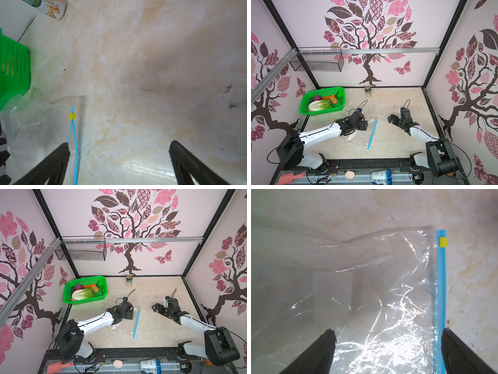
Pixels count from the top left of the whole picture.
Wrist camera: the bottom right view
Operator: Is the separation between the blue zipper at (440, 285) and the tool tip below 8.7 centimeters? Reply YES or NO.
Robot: NO
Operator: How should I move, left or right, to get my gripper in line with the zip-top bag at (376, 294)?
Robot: left
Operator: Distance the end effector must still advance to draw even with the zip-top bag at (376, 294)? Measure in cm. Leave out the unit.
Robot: 9
